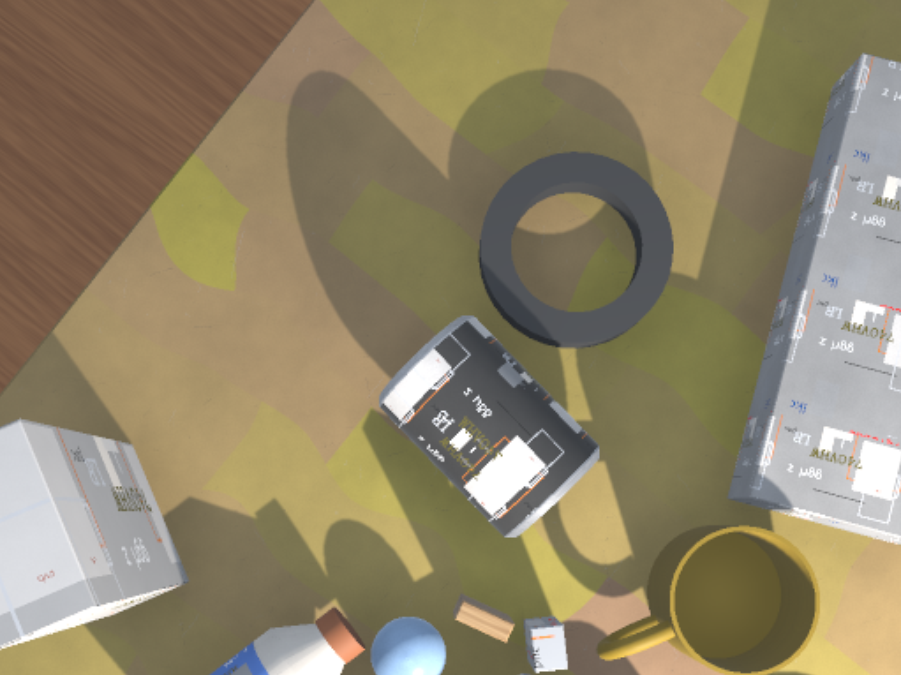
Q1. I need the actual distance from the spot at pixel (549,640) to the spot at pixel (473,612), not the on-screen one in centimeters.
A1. around 4.4 centimeters

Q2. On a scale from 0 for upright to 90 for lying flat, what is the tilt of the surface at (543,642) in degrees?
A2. around 90°

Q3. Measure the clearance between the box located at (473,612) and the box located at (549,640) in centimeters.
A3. around 0.9 centimeters

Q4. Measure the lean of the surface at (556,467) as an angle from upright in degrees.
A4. around 77°

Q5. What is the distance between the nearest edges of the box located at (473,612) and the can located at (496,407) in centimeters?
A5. around 4.0 centimeters

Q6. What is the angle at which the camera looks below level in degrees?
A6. around 82°

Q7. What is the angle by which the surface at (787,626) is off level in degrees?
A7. around 90°

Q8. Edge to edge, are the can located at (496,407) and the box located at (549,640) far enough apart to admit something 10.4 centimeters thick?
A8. no

